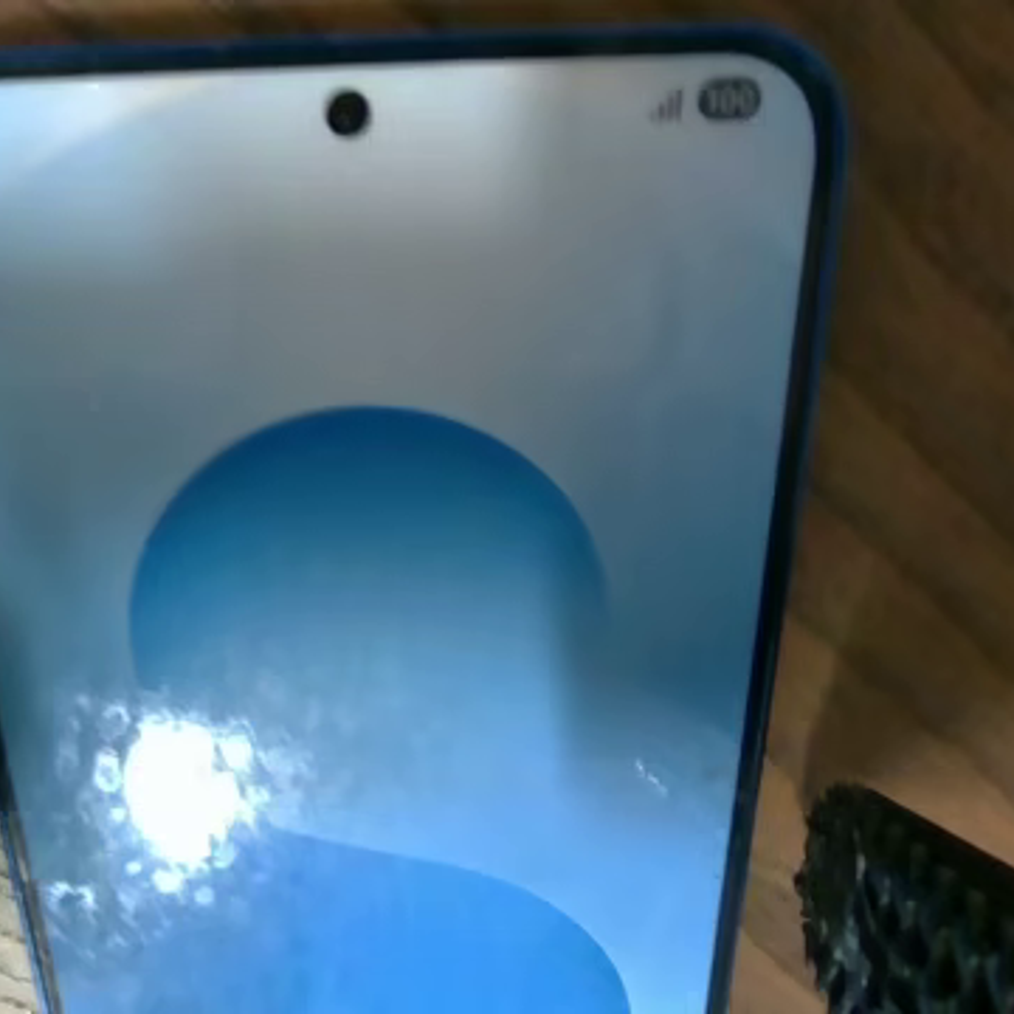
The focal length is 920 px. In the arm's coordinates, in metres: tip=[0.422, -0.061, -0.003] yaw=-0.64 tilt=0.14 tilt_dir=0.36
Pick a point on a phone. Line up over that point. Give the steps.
Phone: at (356, 508)
Spot straight below the gripper: (365, 832)
Offset right in the image ≈ -0.001 m
Offset up in the image ≈ 0.037 m
Image right, in the arm's axes = (cos(yaw), sin(yaw)) = (cos(-0.64), sin(-0.64)) = (0.802, -0.597)
Image up, in the arm's axes = (-sin(yaw), cos(yaw)) = (0.597, 0.802)
Move = offset right * image right + offset up * image up = -0.001 * (0.802, -0.597) + 0.037 * (0.597, 0.802) = (0.021, 0.030) m
Target = tip + move = (0.422, -0.061) + (0.021, 0.030) = (0.443, -0.031) m
Distance to move = sqrt(0.021^2 + 0.030^2) = 0.037 m
Lined up already (within 0.02 m)? 0.037 >= 0.02, so no
